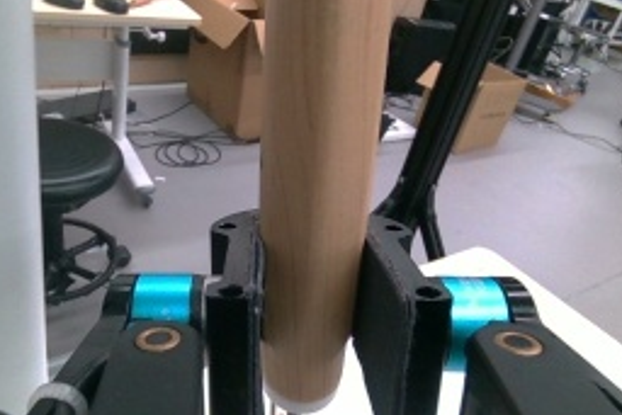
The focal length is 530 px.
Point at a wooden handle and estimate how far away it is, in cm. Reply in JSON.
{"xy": [329, 8], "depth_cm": 7.9}
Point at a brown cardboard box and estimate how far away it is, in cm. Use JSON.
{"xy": [224, 57], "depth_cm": 222.0}
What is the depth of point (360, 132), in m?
0.087
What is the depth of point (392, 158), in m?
2.542
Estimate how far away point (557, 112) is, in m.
3.691
